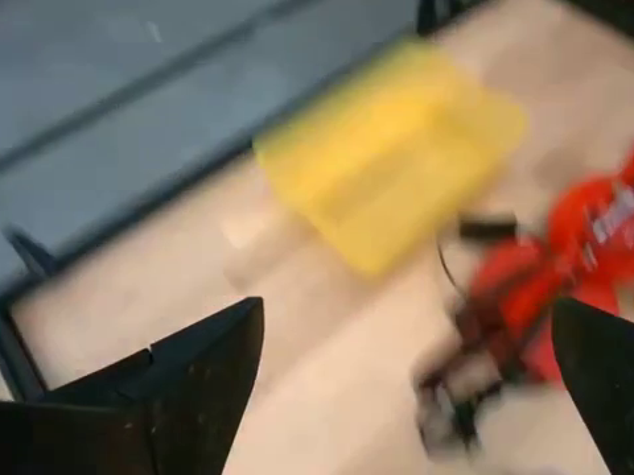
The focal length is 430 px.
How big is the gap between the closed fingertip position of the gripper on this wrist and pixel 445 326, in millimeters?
332

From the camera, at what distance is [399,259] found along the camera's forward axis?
1.481ft

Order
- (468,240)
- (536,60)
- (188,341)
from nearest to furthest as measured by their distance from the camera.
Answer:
(188,341), (468,240), (536,60)

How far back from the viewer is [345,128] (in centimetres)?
53.3

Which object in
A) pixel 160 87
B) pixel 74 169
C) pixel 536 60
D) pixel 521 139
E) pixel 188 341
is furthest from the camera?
pixel 160 87

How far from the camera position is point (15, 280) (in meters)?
0.451

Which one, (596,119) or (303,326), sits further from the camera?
(596,119)

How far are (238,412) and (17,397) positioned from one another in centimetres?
39.8

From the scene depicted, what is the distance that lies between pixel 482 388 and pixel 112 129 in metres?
1.635

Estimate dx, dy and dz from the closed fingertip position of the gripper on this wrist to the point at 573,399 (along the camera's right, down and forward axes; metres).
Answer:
(0.030, 0.011, -0.030)

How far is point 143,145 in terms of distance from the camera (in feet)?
5.223

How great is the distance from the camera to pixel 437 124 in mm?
535

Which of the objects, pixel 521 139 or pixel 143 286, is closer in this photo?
pixel 143 286

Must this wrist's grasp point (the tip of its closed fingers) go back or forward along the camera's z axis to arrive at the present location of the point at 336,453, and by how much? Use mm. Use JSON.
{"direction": "forward", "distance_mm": 260}

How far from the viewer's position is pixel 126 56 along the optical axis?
1.813 metres

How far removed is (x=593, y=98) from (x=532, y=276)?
0.318 m

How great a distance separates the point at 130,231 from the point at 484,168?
397 millimetres

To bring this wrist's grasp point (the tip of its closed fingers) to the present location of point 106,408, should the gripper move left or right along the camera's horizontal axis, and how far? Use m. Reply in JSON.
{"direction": "left", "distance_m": 0.047}

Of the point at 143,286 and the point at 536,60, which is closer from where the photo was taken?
the point at 143,286

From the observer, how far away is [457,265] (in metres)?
0.443

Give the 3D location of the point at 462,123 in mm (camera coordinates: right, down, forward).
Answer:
(185, -145, 528)

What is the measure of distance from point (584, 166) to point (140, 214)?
1.728 ft

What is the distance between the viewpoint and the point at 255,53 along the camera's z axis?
70.67 inches

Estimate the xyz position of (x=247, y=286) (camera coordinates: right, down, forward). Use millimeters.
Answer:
(-70, 51, 447)

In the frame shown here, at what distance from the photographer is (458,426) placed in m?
0.365

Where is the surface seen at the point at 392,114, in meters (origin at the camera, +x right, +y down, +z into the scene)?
(0.099, -0.159, 0.546)

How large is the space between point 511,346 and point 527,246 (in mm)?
108
